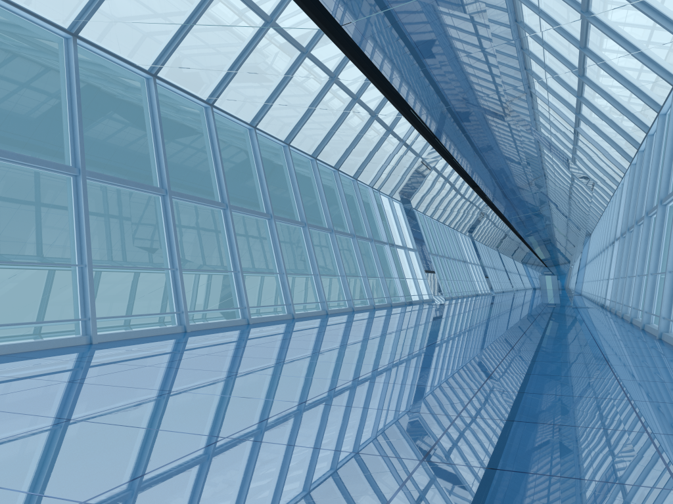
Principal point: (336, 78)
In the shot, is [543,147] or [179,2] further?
[543,147]

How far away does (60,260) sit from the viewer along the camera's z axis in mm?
45178

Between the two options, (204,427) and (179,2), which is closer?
(204,427)

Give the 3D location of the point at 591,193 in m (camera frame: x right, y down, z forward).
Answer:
(10.47, 4.74, 22.88)

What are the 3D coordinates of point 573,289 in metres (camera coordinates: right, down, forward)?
(15.44, 13.76, 36.27)

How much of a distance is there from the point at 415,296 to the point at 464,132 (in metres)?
12.4

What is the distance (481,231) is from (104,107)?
111ft

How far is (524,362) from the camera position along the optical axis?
5.63 m

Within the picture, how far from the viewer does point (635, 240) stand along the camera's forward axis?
45.5 ft

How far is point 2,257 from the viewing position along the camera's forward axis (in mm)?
46767

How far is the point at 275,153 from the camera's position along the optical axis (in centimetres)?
4030

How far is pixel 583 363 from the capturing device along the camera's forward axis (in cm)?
561

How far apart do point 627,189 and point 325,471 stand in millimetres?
18202

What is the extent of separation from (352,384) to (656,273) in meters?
7.62

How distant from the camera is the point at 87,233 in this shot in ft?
24.9

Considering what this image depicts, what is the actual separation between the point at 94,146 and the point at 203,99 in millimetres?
40977

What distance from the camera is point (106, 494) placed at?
2060mm

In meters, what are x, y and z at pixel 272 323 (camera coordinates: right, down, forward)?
(-1.24, 4.75, 10.80)

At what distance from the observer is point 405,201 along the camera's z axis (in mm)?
23567

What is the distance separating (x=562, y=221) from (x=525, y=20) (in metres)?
27.1

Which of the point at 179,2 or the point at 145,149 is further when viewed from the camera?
the point at 145,149

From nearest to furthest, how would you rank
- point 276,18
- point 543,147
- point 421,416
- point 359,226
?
point 421,416 → point 276,18 → point 543,147 → point 359,226

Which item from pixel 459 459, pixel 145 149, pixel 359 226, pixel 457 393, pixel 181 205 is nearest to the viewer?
pixel 459 459
